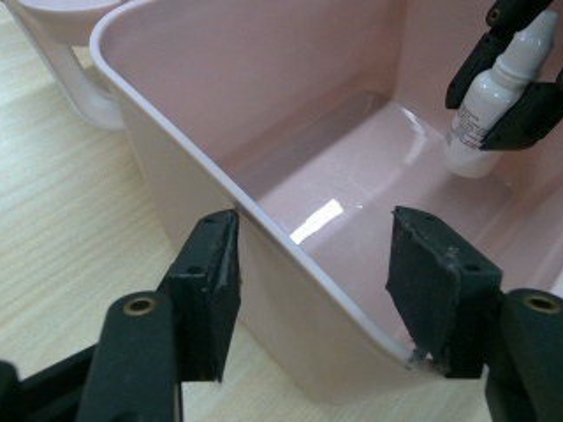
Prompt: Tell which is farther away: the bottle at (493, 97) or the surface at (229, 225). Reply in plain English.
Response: The bottle at (493, 97) is further away.

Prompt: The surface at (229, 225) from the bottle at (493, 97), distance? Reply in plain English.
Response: I'd say 155 mm.

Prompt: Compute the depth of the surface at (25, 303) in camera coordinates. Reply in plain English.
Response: It's about 202 mm away.

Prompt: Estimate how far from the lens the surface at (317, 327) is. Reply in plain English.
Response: I'd estimate 100 mm.

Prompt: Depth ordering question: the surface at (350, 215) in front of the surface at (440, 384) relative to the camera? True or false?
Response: false

